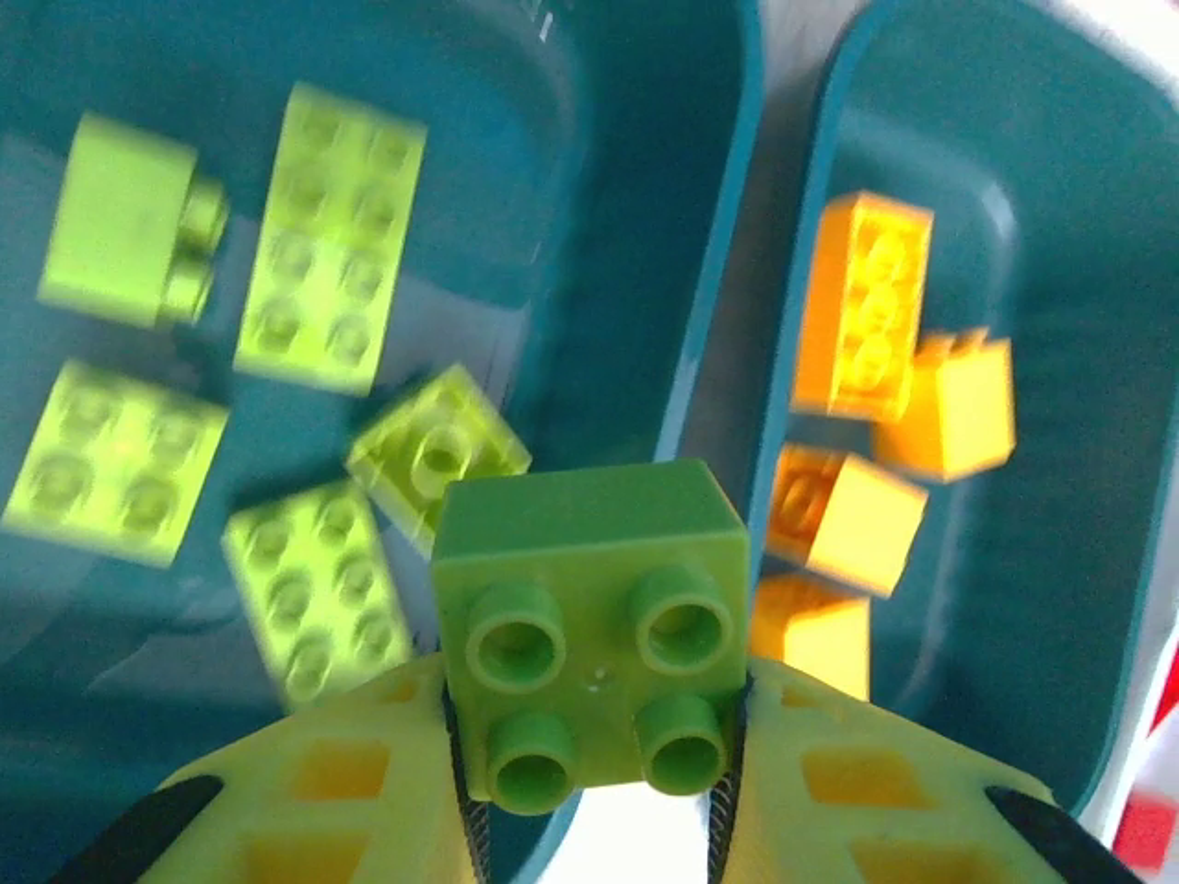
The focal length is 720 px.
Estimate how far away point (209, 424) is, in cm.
15.3
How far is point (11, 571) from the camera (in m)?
0.16
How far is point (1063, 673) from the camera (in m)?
0.24
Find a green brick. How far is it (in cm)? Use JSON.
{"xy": [592, 588], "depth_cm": 6.8}
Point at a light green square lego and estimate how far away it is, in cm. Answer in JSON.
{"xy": [120, 452], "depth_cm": 14.7}
